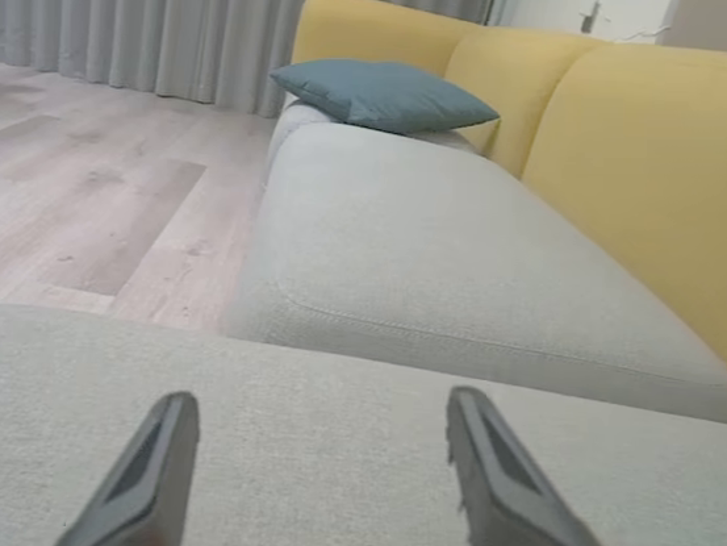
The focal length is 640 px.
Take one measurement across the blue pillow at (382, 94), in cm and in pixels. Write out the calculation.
True span ~ 63.9 cm
Edge pixels: (274, 71), (495, 119)
Span in pixels = sqrt((495 - 274)**2 + (119 - 71)**2) = 226 px
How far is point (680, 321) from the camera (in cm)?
81.3
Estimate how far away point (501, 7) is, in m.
3.19
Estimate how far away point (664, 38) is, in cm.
166.1
